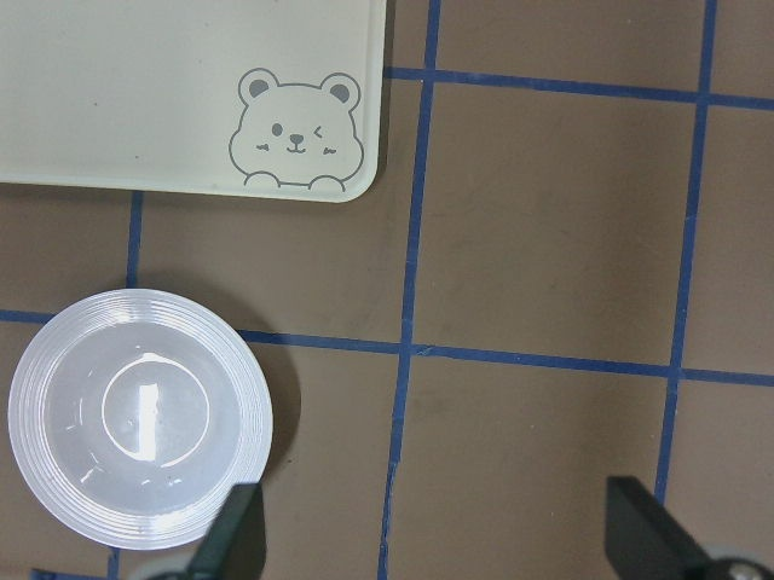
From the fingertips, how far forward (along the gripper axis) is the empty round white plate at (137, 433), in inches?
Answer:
12.9 in
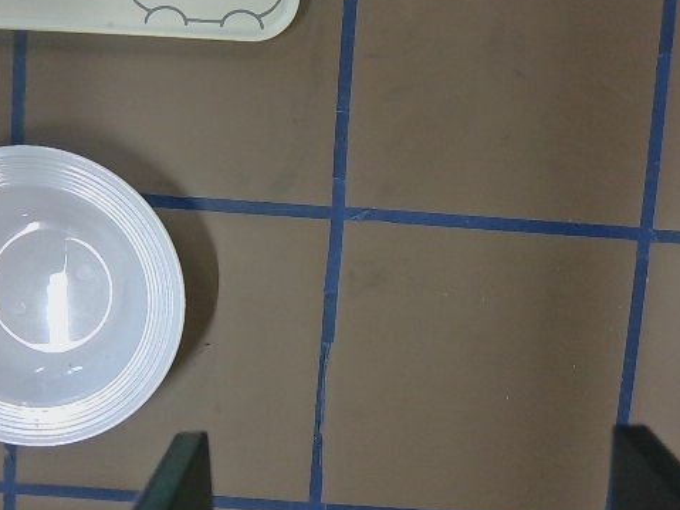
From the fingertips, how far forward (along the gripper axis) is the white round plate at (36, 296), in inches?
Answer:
13.5 in
